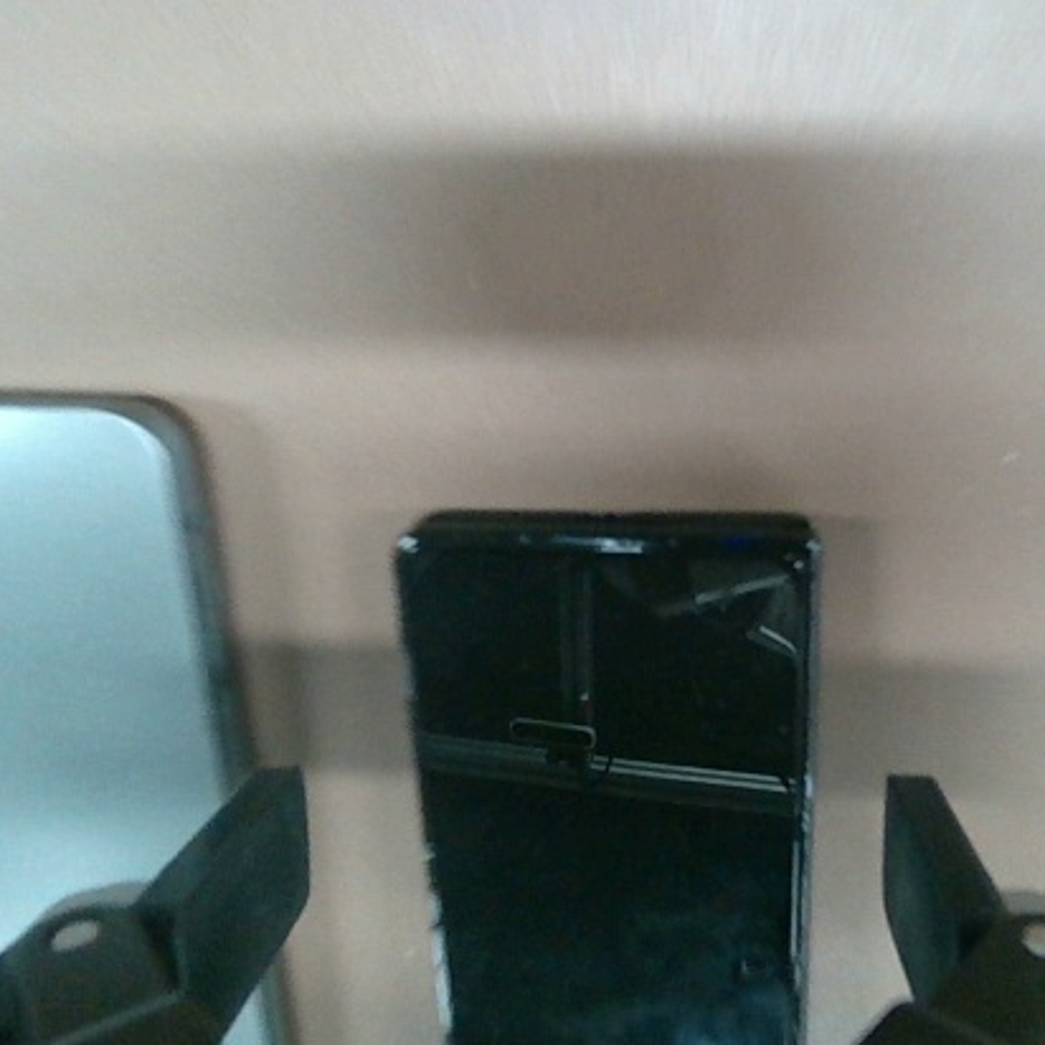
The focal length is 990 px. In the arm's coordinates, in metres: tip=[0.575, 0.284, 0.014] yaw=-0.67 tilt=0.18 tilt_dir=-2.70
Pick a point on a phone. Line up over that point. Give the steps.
Phone: at (612, 777)
Spot straight below the gripper: (611, 771)
Error right in the image ≈ 0.001 m
Error up in the image ≈ -0.001 m
Image right, in the arm's axes = (cos(yaw), sin(yaw)) = (cos(-0.67), sin(-0.67)) = (0.784, -0.621)
Image up, in the arm's axes = (-sin(yaw), cos(yaw)) = (0.621, 0.784)
Move = error right × image right + error up × image up = 0.001 × (0.784, -0.621) + (-0.001) × (0.621, 0.784) = (0.000, -0.001) m
Target = tip + move = (0.575, 0.284) + (0.000, -0.001) = (0.575, 0.283) m
Length of the move = √(0.000² + (-0.001)²) = 0.001 m
Lined up before moving (within 0.02 m)? 0.001 < 0.02, so yes
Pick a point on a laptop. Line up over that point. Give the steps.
Laptop: at (19, 665)
Spot straight below the gripper: (611, 771)
Error right in the image ≈ -0.105 m
Error up in the image ≈ 0.017 m
Image right, in the arm's axes = (cos(yaw), sin(yaw)) = (cos(-0.67), sin(-0.67)) = (0.784, -0.621)
Image up, in the arm's axes = (-sin(yaw), cos(yaw)) = (0.621, 0.784)
Move = error right × image right + error up × image up = -0.105 × (0.784, -0.621) + 0.017 × (0.621, 0.784) = (-0.072, 0.079) m
Target = tip + move = (0.575, 0.284) + (-0.072, 0.079) = (0.503, 0.363) m
Length of the move = √((-0.072)² + 0.079²) = 0.107 m
Lined up before moving (within 0.02 m)? 0.107 ≥ 0.02, so no
